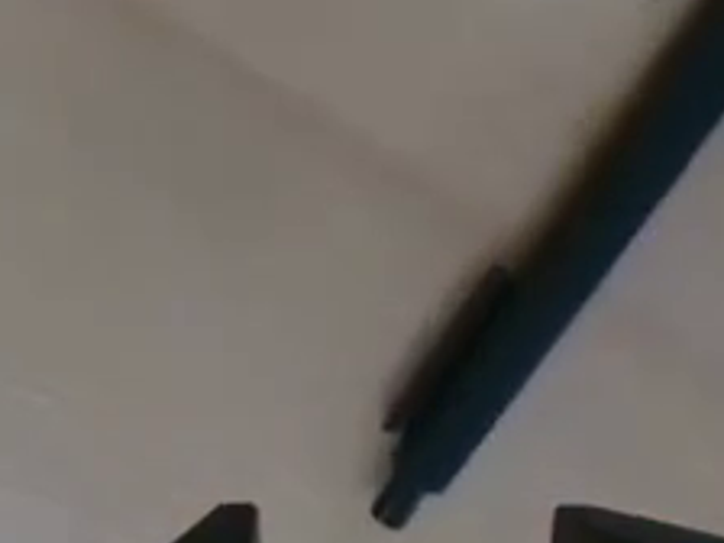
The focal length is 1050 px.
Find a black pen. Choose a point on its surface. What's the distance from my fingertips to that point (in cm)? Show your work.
Where the fingertips would meet: at (431, 540), depth: about 10.9 cm
Black pen: at (683, 108), depth: about 13.9 cm
Ahead = object depth - fingertip depth = 13.9 - 10.9 = 3.0 cm
Right of the fingertips: about 3.7 cm
Down from the fingertips: about -5.2 cm
Distance = sqrt(ahead^2 + right^2 + down^2) = sqrt(3.0^2 + 3.7^2 + (-5.2)^2) = 7.1 cm
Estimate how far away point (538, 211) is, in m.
0.15
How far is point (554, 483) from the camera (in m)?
0.17
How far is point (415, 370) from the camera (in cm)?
15.9
